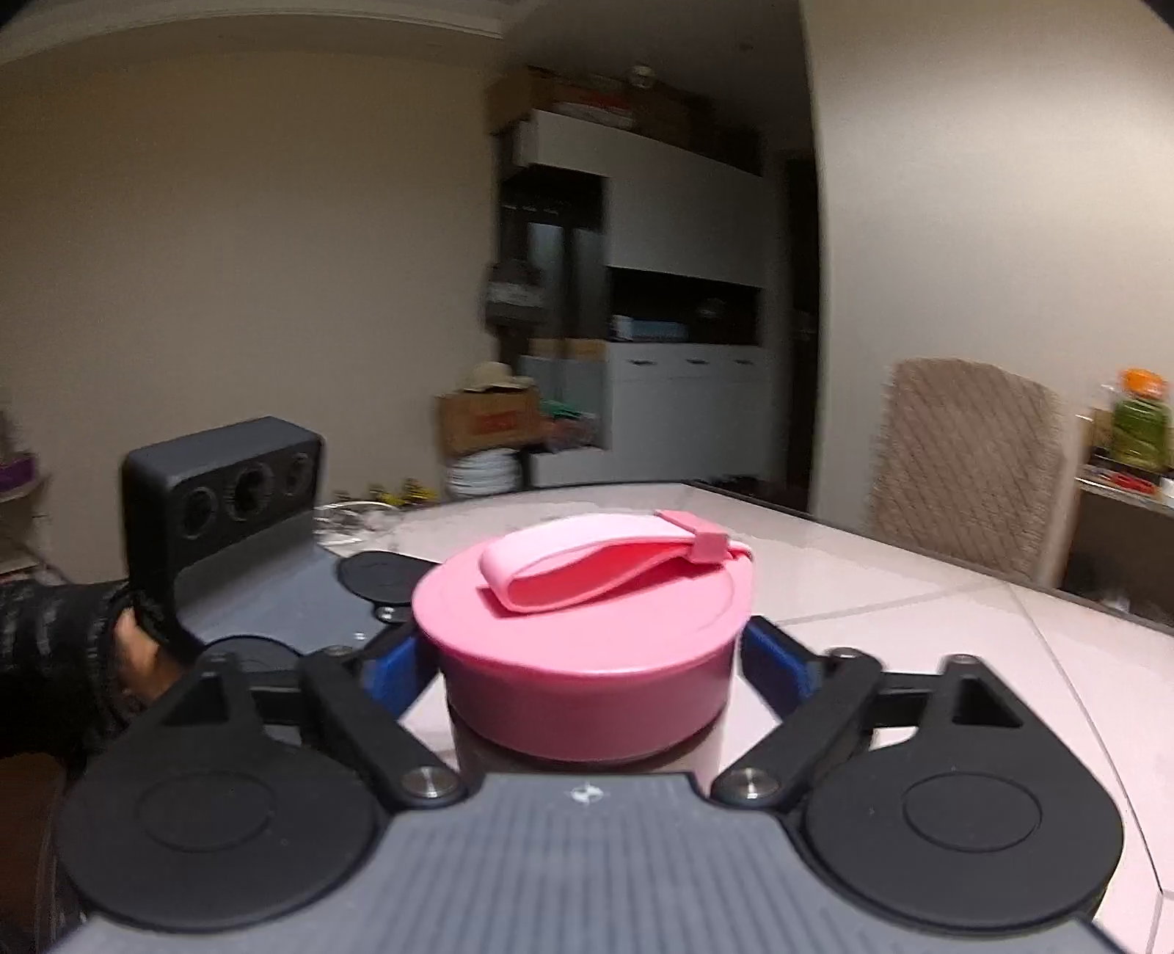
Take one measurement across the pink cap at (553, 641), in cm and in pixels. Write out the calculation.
Physical size ~ 6.5 cm
Opposite edges: (433, 646), (738, 634)
Size in pixels = sqrt((738 - 433)**2 + (646 - 634)**2) = 305 px
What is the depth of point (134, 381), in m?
1.577
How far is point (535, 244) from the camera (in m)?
2.441
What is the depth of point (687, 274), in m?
2.614
